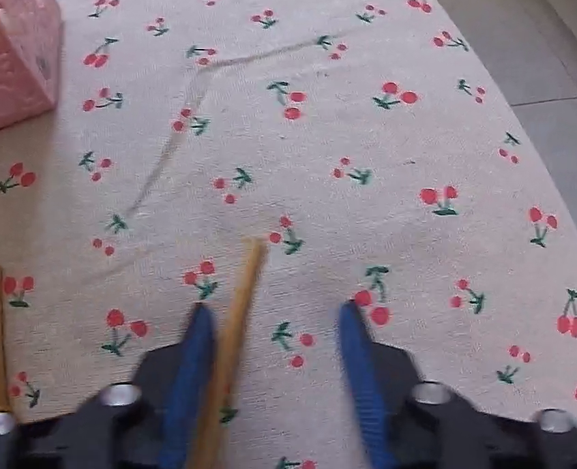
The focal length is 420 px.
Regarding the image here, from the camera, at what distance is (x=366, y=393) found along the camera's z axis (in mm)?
88

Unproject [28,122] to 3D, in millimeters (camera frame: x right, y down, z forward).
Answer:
(-109, -46, 147)

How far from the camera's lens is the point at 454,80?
0.158m

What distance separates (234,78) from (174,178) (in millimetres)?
48

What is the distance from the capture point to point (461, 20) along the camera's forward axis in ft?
1.727

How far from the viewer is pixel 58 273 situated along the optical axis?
0.422ft

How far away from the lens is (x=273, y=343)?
12.5 centimetres

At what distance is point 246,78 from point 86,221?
0.266ft

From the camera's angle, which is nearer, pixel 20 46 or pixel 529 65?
pixel 20 46

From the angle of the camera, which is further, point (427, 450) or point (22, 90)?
point (22, 90)

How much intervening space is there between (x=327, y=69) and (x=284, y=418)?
0.128 m

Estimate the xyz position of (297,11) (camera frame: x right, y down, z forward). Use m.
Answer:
(0.004, -0.099, 0.168)

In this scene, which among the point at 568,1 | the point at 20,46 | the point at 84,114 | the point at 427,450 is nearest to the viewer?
the point at 427,450

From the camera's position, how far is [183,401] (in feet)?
0.264

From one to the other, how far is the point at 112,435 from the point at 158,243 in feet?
0.248

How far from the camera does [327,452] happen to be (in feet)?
0.374

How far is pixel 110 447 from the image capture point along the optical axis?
6.4 cm

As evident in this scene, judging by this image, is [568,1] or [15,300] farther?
[568,1]

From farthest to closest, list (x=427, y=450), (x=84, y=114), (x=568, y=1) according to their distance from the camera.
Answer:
(x=568, y=1)
(x=84, y=114)
(x=427, y=450)

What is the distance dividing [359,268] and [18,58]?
5.50 inches

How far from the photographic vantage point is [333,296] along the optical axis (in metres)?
0.130

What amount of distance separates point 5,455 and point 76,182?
0.106m

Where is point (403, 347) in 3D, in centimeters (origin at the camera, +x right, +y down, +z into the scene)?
(3.6, 3.5, 12.5)
